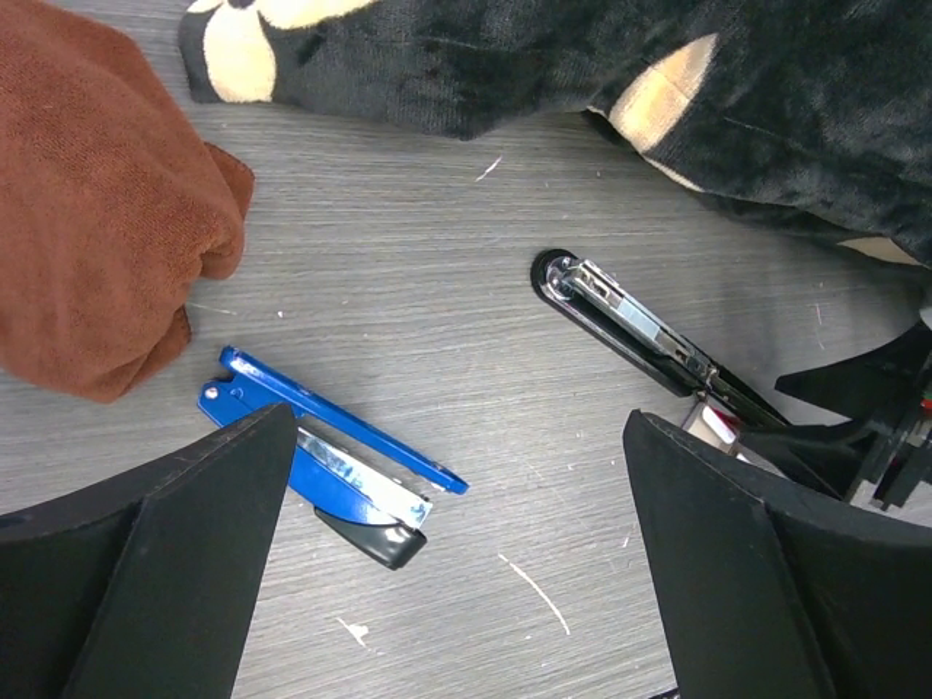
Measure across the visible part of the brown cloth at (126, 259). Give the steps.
Physical size ≈ 16.2 cm
Edge pixels: (126, 37), (126, 391)
Apparent size = 391 − 37 = 354 px
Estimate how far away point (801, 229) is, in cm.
40.5
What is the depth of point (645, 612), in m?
0.404
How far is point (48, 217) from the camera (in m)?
0.219
